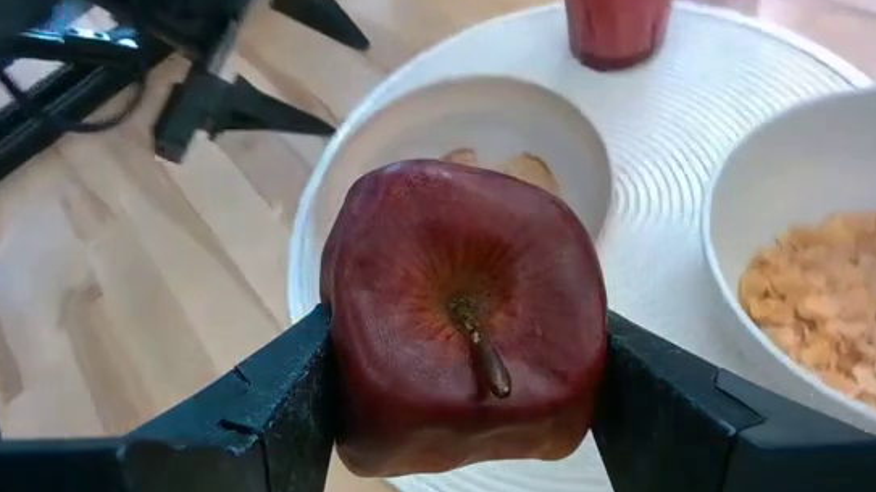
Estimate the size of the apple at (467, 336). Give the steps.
True size ≈ 5.3 cm
Edges: (449, 164), (481, 461)
Apparent size = √((481 − 449)² + (461 − 164)²) = 299 px
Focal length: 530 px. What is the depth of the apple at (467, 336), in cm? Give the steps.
Distance from the camera = focal length × true size ÷ apparent size = 530 × 5.3 ÷ 299 = 9.4 cm
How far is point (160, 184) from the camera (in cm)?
43.1
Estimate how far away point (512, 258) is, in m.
0.09
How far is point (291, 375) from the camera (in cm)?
7.4
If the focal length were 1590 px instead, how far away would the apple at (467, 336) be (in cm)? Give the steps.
Distance from the camera = focal length × true size ÷ apparent size = 1590 × 5.3 ÷ 299 = 28.2 cm
